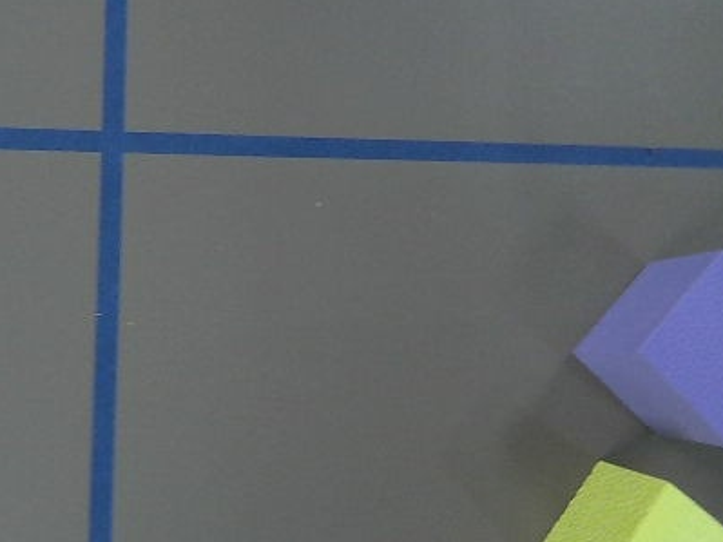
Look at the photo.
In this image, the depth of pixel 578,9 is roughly 43.5 centimeters.
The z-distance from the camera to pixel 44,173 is 37.4 centimeters.
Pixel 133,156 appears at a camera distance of 38.3 centimeters.
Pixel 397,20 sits 41.4 centimeters from the camera.
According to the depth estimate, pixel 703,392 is 36.6 centimeters from the camera.
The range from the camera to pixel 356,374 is 39.8 centimeters.
